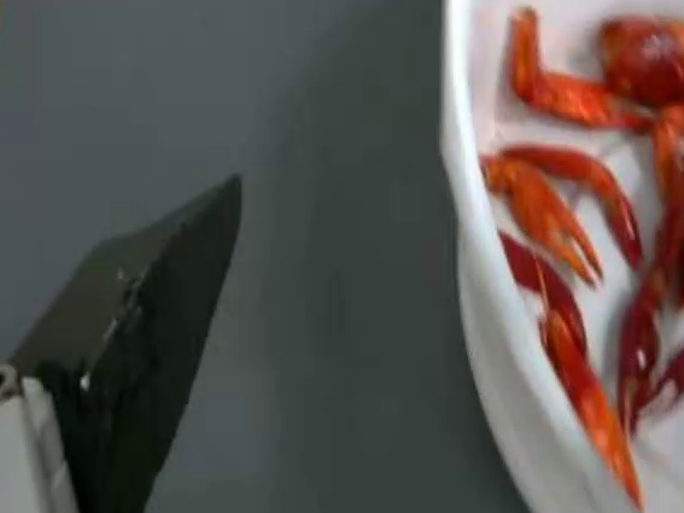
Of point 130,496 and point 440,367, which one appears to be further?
point 440,367

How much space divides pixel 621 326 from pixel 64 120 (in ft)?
0.704

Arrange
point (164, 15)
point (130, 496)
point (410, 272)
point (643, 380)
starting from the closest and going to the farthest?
point (130, 496), point (643, 380), point (410, 272), point (164, 15)

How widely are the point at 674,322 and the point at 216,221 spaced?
158mm

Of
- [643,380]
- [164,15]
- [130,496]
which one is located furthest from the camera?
[164,15]

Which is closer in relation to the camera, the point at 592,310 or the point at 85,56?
the point at 592,310

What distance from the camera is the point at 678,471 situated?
18.7 cm

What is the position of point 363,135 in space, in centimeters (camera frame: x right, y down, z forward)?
(0.9, -3.7, 23.8)

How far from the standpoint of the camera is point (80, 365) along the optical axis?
0.084 m

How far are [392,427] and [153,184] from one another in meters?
0.111

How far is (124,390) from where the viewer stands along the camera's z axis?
0.092m

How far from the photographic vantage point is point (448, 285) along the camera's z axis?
216mm

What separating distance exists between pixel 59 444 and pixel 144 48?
19.2 centimetres

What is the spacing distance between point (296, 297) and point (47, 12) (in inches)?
5.55

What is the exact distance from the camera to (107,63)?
0.246 meters

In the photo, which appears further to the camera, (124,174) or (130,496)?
(124,174)

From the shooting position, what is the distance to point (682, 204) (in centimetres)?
19.9

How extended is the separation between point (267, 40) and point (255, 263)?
0.079 metres

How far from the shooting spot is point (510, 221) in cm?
20.5

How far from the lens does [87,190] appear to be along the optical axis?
226mm

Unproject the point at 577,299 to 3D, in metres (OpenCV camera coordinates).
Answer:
(0.082, 0.012, 0.198)

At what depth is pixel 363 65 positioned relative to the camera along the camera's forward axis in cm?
25.0

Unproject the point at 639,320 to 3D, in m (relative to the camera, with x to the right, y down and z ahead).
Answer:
(0.101, 0.017, 0.189)
